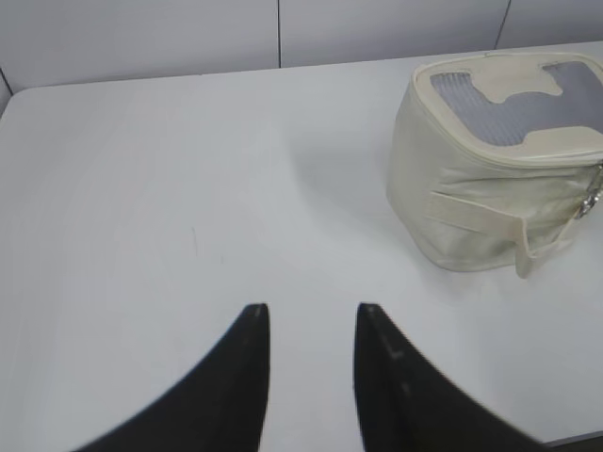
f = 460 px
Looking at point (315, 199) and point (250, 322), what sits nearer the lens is point (250, 322).
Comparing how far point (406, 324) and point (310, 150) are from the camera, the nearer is point (406, 324).
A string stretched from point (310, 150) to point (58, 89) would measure 35.4 centimeters.
